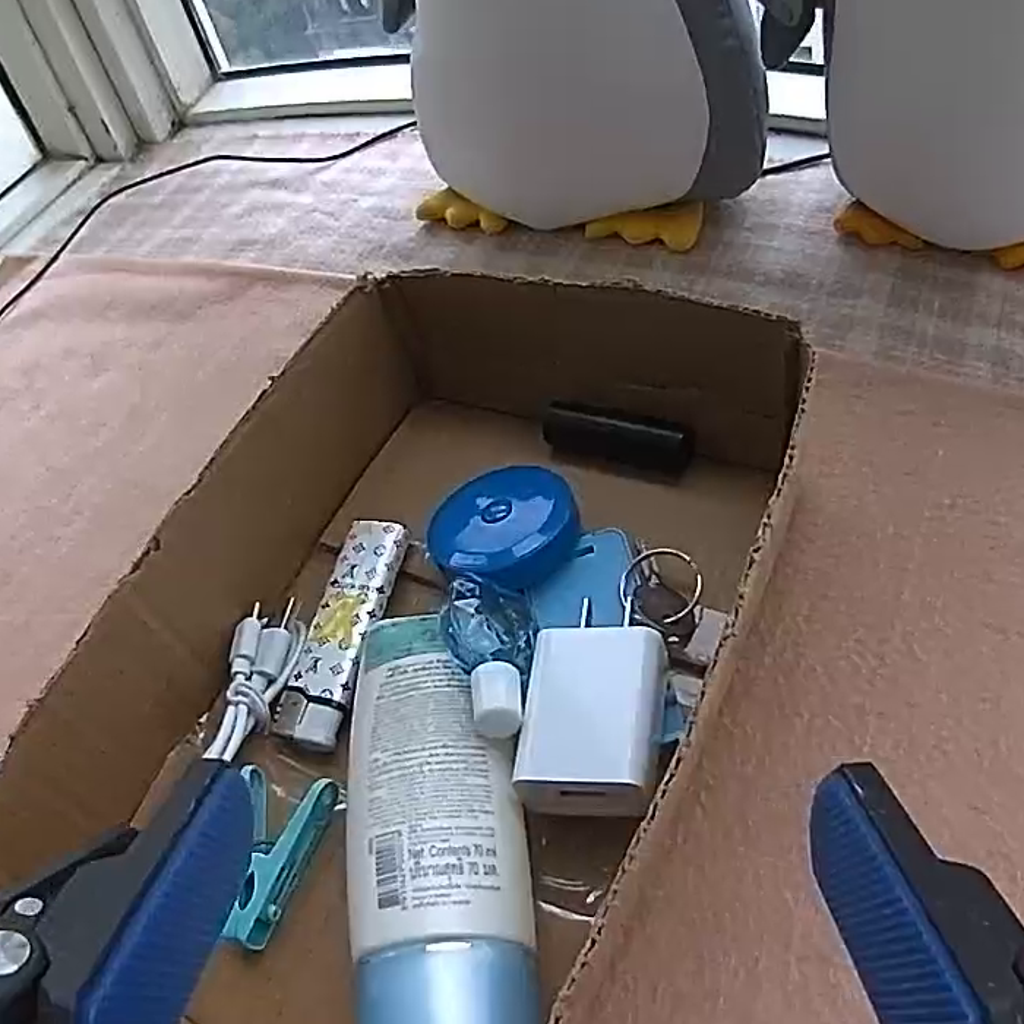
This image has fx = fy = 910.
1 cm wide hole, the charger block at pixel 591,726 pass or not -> No
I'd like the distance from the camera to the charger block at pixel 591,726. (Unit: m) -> 0.227 m
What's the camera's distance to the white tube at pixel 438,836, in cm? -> 21.6 cm
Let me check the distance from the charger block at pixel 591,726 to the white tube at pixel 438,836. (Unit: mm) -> 48 mm
